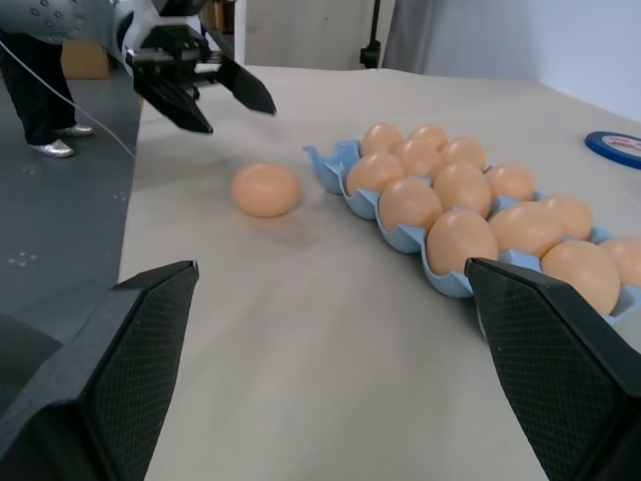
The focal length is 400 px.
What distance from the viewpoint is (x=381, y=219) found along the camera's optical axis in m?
0.275

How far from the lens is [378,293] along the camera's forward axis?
24.6 centimetres

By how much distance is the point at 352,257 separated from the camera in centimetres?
27.4

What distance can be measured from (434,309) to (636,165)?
0.469 m

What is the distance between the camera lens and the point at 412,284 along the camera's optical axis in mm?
253

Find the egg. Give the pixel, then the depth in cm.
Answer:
[266,188], 28.1 cm

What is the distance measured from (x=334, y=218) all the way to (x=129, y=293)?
245 millimetres

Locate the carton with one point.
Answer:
(331, 157)

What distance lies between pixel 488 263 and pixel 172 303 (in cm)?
7.5

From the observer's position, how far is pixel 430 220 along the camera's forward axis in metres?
0.258

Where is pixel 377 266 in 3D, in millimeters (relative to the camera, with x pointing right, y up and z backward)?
(42, -17, -268)

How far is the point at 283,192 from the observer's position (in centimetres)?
28.8

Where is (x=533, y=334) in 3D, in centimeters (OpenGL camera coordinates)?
(4.1, -1.8, -7.5)

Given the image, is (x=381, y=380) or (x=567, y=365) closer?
(x=567, y=365)

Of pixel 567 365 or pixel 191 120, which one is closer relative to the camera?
pixel 567 365

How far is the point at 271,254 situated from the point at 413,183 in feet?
0.349

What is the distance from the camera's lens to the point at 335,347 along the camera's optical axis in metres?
0.207

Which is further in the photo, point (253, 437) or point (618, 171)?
point (618, 171)

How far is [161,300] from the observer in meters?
0.078
